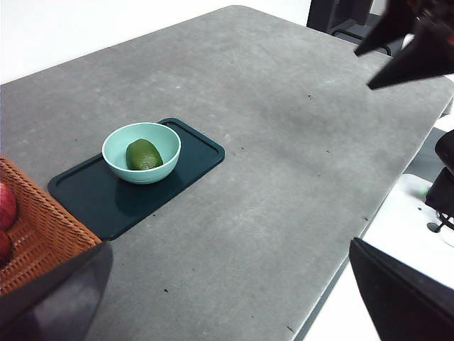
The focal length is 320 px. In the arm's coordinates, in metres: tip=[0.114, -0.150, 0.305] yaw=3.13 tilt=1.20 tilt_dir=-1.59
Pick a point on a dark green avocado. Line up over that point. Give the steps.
Dark green avocado: at (143, 153)
Going straight down, the gripper lands: below the picture
Gap right in the picture ≈ -0.141 m
Gap up in the picture ≈ 0.344 m
Picture right, in the arm's axes = (cos(yaw), sin(yaw)) = (cos(3.13), sin(3.13)) = (-1.000, 0.012)
Picture up, in the arm's axes = (-sin(yaw), cos(yaw)) = (-0.012, -1.000)
Move = gap right × picture right + gap up × picture up = -0.141 × (-1.000, 0.012) + 0.344 × (-0.012, -1.000) = (0.137, -0.346) m
Goal = tip + move = (0.114, -0.150) + (0.137, -0.346) = (0.251, -0.496) m
Length of the move = √(0.137² + (-0.346)²) = 0.372 m
Lined up to begin with (within 0.02 m)? 0.372 ≥ 0.02, so no
